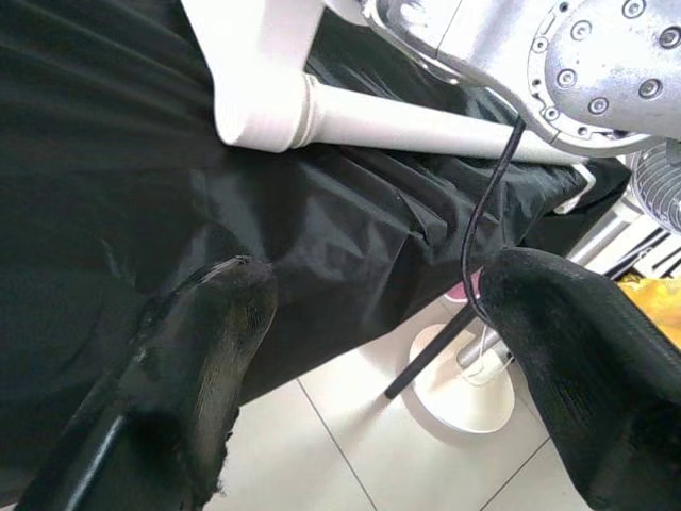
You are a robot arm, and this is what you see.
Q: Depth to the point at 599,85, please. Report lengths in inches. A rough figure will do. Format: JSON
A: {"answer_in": 5}
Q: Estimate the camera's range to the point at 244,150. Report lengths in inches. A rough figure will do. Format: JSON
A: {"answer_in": 9}
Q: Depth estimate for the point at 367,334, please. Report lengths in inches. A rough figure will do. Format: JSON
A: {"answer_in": 10}
